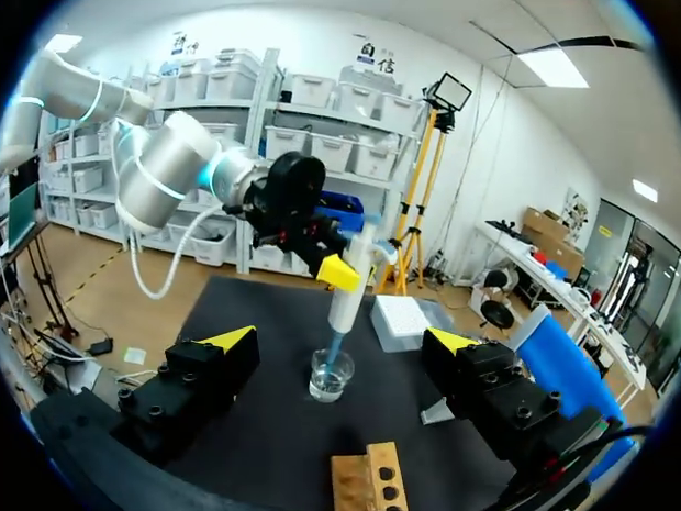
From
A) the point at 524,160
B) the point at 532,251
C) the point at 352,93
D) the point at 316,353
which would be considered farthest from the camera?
the point at 524,160

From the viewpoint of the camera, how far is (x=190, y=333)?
15.23 inches

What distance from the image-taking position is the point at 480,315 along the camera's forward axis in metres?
1.988

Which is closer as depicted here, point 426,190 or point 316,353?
point 316,353

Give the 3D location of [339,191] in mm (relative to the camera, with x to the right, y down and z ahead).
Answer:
(-6, -608, 2160)

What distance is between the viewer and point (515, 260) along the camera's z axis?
1.609 metres

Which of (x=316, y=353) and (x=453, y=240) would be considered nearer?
(x=316, y=353)

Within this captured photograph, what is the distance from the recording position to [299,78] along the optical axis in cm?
120.0

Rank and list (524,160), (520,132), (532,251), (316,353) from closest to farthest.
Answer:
(316,353), (532,251), (520,132), (524,160)

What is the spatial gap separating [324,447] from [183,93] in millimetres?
2099

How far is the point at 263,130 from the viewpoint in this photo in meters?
1.440

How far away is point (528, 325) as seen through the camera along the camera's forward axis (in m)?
0.227

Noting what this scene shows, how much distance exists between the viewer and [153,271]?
4.932ft

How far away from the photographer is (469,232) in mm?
2494

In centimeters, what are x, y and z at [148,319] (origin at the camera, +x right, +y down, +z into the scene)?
(-128.6, 44.0, 111.6)

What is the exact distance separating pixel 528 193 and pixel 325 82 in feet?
9.629

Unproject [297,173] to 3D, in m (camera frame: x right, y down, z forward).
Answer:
(-0.046, -0.088, 0.233)

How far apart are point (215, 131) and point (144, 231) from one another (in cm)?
155.0

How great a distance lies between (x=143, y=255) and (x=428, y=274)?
3.065 meters

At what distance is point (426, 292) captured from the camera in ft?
7.305

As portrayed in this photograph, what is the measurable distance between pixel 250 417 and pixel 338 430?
142mm

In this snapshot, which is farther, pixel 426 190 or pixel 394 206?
pixel 394 206

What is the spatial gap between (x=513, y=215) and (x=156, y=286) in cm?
400.9
